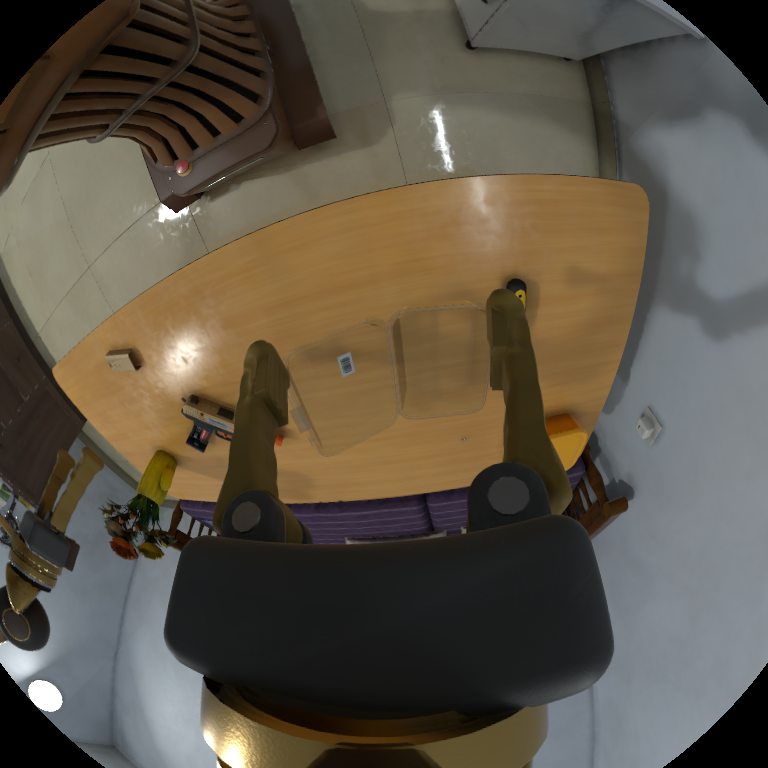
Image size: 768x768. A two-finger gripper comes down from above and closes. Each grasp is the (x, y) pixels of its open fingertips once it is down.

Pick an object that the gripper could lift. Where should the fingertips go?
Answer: [[111, 341], [132, 374]]

